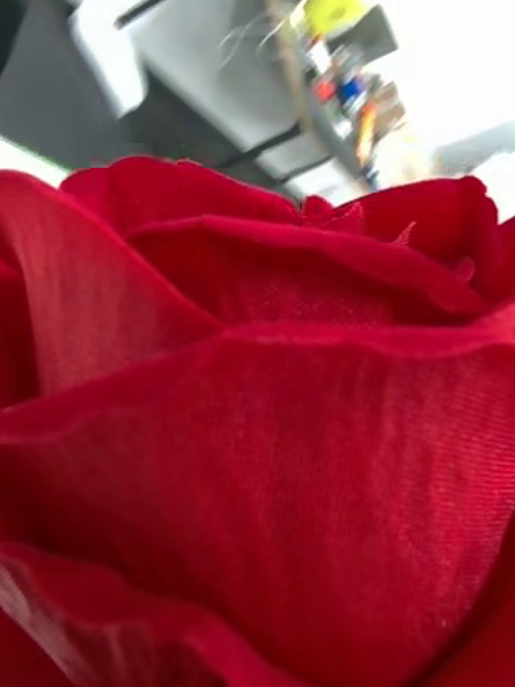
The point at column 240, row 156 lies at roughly 6.6 ft from the camera.
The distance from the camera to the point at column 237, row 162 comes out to 6.7 ft.
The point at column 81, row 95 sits 6.9 ft from the camera.
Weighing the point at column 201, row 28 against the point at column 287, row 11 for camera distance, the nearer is the point at column 287, row 11.
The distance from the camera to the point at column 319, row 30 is 7.4 ft.
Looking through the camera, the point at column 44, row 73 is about 6.3 ft away.
